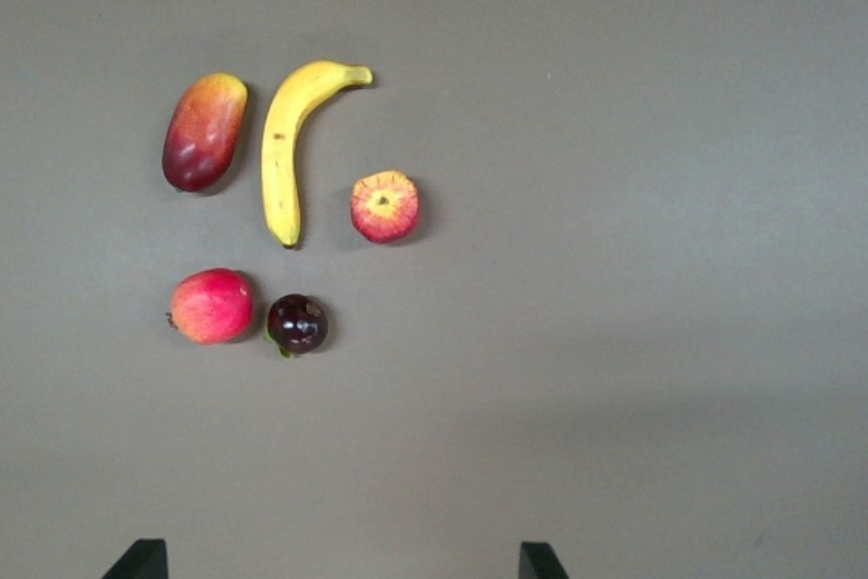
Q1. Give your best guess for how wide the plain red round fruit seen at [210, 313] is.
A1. 3.1 inches.

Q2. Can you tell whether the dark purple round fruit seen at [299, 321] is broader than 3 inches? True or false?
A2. False.

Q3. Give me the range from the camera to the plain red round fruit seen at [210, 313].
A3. 22.7 inches.

